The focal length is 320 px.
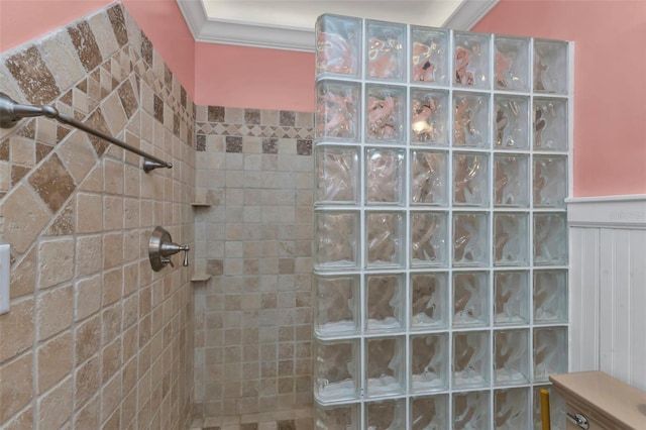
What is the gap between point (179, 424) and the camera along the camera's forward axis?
5.00 feet

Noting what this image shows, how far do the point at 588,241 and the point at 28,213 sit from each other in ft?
4.95

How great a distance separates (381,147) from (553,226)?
28.0 inches

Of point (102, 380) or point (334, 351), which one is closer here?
point (102, 380)

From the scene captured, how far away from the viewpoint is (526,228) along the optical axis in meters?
1.12

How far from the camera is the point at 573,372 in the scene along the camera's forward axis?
1046mm

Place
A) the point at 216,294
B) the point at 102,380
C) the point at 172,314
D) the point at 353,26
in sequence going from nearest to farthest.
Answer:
the point at 102,380 → the point at 353,26 → the point at 172,314 → the point at 216,294

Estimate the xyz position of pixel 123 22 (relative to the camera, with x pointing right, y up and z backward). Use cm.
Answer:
(-59, 57, -94)

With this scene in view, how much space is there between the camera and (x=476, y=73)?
110 centimetres

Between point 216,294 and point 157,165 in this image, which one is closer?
point 157,165

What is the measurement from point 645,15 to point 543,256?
762 mm

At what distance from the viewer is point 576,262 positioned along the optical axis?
1.10 metres

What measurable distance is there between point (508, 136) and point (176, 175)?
1.37m

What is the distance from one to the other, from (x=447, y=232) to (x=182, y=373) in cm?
142

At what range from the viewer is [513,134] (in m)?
1.12

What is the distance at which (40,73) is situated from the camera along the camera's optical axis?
610 millimetres

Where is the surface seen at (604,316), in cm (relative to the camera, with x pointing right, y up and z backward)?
(90, -32, -101)

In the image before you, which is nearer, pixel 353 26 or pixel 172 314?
pixel 353 26

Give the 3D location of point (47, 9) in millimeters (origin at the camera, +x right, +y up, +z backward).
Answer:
(-560, 418, -643)

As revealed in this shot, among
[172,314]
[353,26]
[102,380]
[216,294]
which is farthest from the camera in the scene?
[216,294]

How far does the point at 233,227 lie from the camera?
1849 millimetres

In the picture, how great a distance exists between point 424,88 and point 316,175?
1.52ft

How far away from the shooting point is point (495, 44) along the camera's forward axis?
1099 mm
